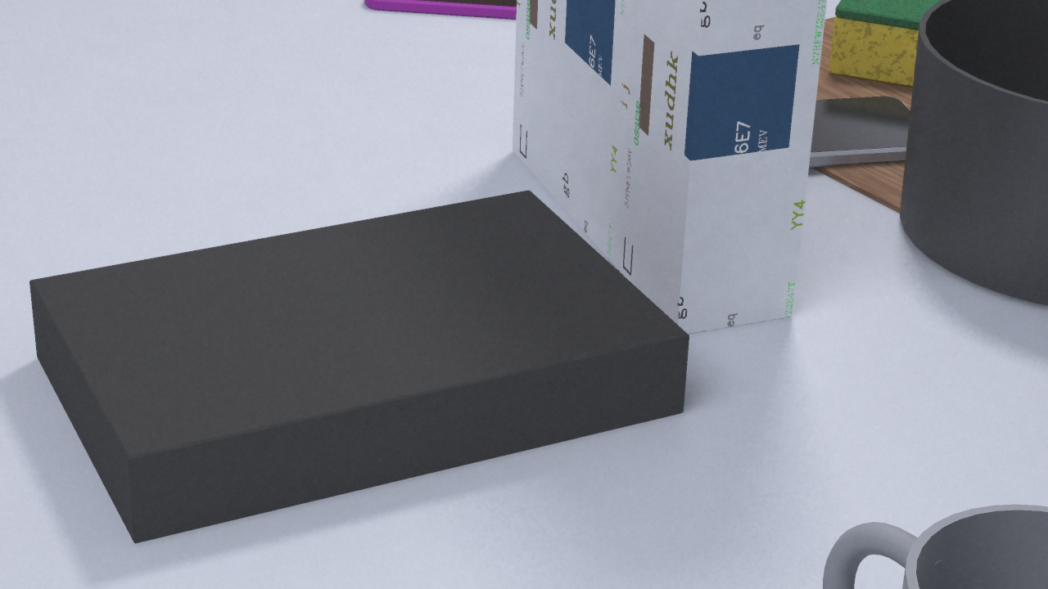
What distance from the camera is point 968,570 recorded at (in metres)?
0.602

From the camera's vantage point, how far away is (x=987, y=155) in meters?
0.871

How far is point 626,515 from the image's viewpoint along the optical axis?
2.410 ft

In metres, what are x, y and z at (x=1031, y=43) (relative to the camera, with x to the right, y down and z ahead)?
(0.254, -0.126, 0.991)

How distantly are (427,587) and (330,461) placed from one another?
0.223 ft

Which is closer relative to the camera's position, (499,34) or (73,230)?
(73,230)

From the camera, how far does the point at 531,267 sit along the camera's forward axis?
2.711 feet

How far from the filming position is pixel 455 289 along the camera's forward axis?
808 mm

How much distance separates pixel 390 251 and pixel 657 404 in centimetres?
13.4

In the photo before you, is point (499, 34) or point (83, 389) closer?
point (83, 389)

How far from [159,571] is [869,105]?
1.706ft

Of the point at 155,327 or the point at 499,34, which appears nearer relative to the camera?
the point at 155,327

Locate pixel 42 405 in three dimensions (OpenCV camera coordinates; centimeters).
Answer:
(-19.2, 4.4, 79.0)

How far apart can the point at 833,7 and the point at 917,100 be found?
32.1 centimetres

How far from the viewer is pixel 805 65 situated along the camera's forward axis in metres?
0.813

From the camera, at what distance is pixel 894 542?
1.962ft

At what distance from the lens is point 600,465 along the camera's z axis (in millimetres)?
764
